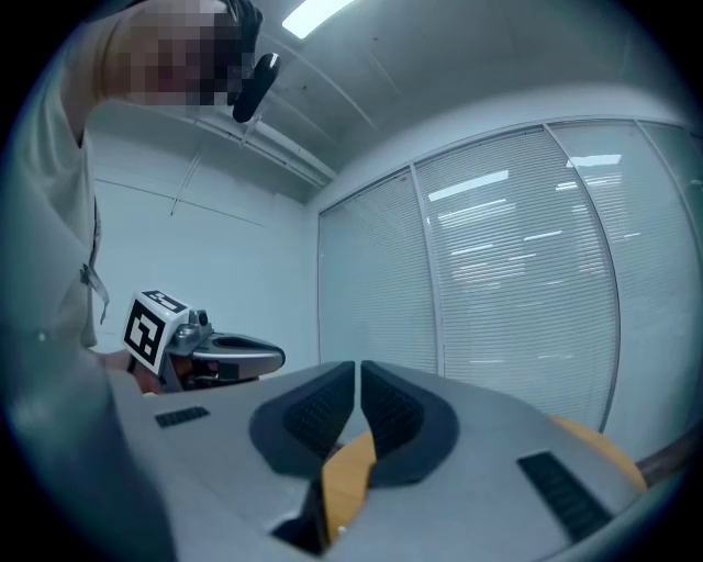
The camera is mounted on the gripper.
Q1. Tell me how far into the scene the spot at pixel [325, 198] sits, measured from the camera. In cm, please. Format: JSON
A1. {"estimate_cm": 174}

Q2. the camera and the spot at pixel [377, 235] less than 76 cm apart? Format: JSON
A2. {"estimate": false}

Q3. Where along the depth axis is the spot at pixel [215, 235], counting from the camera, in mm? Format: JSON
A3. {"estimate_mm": 1156}

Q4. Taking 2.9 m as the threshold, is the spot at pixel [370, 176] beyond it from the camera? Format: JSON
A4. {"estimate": false}

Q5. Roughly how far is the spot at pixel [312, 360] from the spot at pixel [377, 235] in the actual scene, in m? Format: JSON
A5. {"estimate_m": 1.32}

